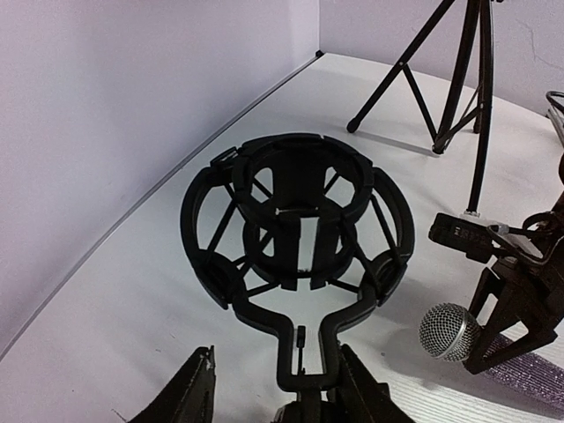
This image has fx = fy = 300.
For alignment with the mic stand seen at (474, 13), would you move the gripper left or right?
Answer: My answer: right.
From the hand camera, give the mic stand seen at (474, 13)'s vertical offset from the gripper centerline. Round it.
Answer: Jog 20 centimetres up.
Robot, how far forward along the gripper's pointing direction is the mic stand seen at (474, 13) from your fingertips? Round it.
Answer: 30 centimetres.
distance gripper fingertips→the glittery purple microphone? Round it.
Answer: I estimate 18 centimetres.
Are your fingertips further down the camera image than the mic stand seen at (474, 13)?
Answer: Yes.
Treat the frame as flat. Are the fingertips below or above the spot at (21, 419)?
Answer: The fingertips appear above the spot at (21, 419) in the frame.
